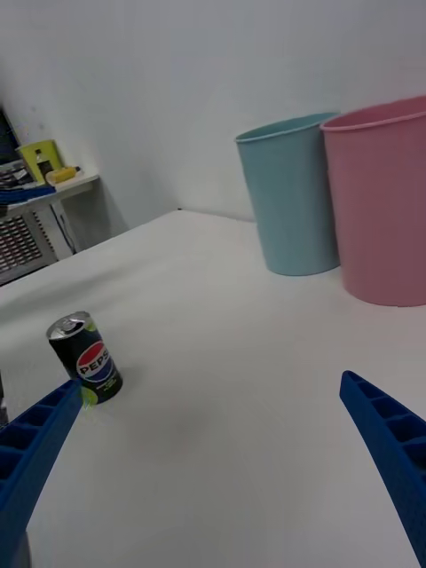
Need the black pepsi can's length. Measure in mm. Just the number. 110
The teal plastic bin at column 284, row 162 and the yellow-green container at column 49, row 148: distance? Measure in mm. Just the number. 2052
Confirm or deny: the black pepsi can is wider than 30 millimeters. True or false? True.
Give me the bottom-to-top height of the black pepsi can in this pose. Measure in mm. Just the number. 103
